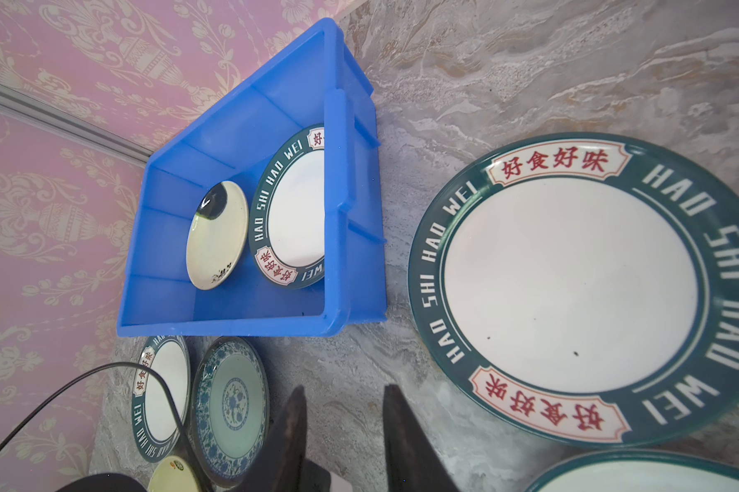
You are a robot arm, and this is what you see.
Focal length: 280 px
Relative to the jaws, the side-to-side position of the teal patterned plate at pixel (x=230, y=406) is 13.9 centimeters left.
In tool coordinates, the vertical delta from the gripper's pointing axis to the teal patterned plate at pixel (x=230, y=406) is 24.1 centimeters down.
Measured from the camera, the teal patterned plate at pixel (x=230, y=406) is 34.9 centimeters away.
